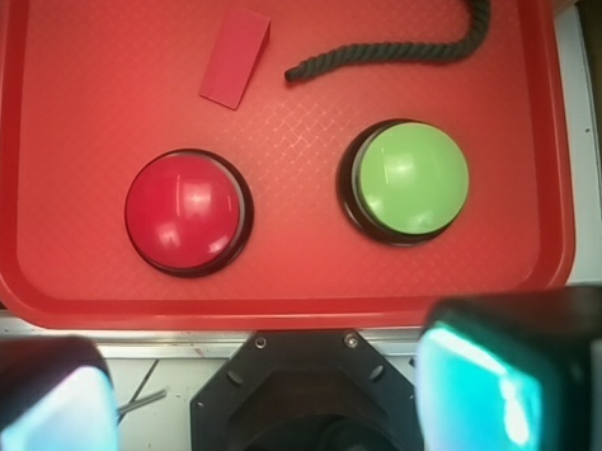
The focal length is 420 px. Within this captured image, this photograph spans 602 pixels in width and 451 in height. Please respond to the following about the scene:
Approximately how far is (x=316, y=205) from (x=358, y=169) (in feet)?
0.134

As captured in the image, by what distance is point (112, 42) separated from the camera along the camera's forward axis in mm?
290

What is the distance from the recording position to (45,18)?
11.33 inches

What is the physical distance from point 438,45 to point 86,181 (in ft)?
0.886

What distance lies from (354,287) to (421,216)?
6.7 cm

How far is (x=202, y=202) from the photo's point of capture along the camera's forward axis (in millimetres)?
260

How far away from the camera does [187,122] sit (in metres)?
0.292

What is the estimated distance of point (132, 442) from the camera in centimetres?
28.4

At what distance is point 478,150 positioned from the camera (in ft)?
1.010

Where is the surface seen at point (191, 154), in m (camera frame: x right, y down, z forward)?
(-0.071, -0.046, 0.268)

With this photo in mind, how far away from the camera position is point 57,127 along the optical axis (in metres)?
0.285

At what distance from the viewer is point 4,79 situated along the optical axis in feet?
0.900

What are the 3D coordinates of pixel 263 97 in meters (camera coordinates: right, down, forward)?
(-0.026, -0.092, 0.297)

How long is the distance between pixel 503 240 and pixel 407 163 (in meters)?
0.100

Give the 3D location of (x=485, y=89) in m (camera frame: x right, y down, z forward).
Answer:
(0.137, -0.100, 0.311)

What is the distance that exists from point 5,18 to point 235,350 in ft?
0.966

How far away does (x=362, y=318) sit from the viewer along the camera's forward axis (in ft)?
0.931

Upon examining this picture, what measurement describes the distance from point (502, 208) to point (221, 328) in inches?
8.49
